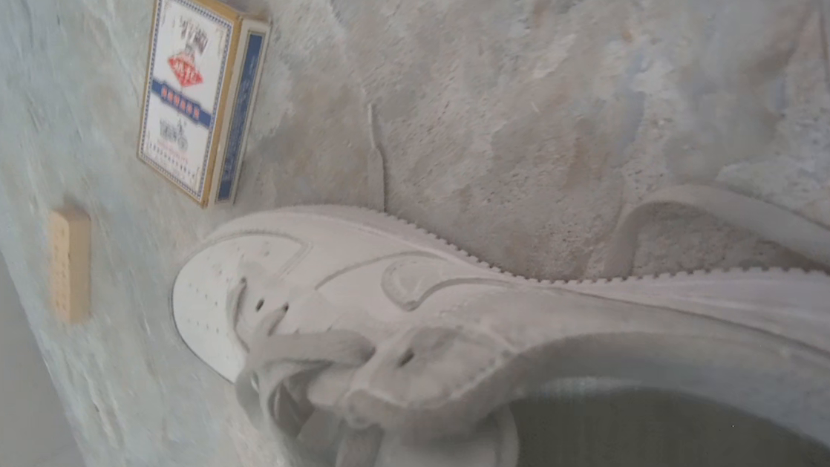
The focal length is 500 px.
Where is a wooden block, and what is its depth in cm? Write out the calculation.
Pixel: (67, 221)
Edges: (69, 206), (69, 322)
Apparent size = 322 − 206 = 116 px
Physical size ≈ 7.7 cm
Distance from the camera = focal length × physical size ÷ apparent size = 500 × 7.7 ÷ 116 = 33.2 cm
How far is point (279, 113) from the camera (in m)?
0.227
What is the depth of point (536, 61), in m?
0.164
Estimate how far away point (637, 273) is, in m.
0.161
